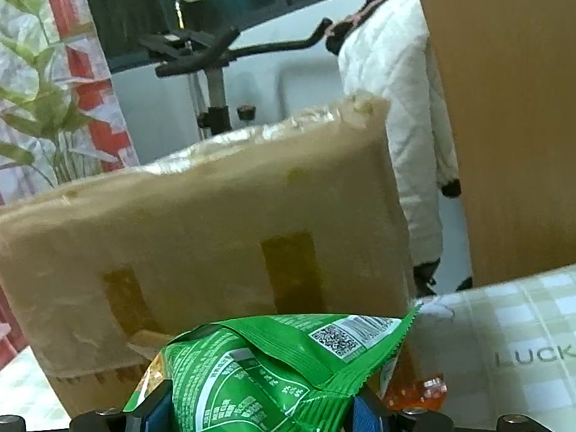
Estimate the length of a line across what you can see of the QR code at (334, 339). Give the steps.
Real size ≈ 1.4 cm
Edges: (318, 328), (353, 352)
Size in the image = √((353 - 318)² + (352 - 328)²) = 42 px
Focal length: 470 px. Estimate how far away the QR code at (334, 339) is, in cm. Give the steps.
Distance from the camera = focal length · real size / size in the image = 470 · 1.4 / 42 = 15.7 cm
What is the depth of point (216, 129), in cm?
129.4
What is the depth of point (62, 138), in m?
1.03
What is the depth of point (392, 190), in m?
0.23
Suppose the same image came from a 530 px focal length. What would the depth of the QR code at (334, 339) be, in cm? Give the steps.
Distance from the camera = focal length · real size / size in the image = 530 · 1.4 / 42 = 17.7 cm
